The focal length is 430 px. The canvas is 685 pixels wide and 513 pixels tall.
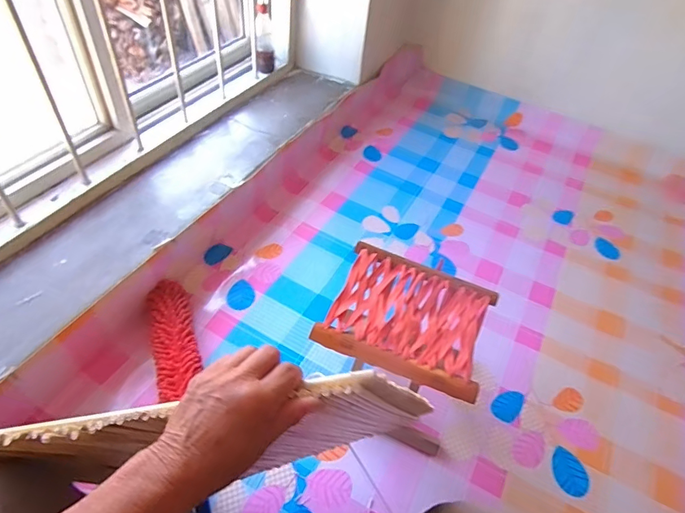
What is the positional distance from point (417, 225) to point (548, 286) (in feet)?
1.26

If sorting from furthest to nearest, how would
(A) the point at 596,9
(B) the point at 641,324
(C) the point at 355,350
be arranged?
1. (A) the point at 596,9
2. (B) the point at 641,324
3. (C) the point at 355,350

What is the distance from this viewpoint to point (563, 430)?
0.91 meters

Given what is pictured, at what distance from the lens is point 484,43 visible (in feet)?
5.12

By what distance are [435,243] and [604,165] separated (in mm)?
827

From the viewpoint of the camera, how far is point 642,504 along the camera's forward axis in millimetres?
775

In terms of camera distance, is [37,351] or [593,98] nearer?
[37,351]

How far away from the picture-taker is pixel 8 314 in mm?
795

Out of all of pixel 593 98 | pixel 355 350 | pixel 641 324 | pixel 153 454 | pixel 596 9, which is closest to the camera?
pixel 153 454

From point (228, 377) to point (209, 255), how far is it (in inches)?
31.69

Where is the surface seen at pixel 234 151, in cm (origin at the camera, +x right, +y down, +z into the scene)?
(-29.0, -28.1, 115.4)

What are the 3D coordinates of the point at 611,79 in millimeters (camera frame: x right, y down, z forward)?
(945, -624, 1510)

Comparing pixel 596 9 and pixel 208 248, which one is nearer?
pixel 208 248

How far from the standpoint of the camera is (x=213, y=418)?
0.30m

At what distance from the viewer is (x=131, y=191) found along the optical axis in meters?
1.03

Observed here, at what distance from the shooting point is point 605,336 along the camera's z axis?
1.03 meters

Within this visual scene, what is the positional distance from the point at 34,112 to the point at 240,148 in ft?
1.50

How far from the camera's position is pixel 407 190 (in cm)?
132.6

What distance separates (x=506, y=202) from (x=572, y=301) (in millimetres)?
372

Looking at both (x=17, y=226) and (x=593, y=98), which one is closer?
(x=17, y=226)

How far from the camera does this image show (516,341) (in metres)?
1.02

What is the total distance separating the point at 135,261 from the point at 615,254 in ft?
4.09

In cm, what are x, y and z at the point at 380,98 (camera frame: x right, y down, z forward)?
(14.8, -61.6, 167.3)
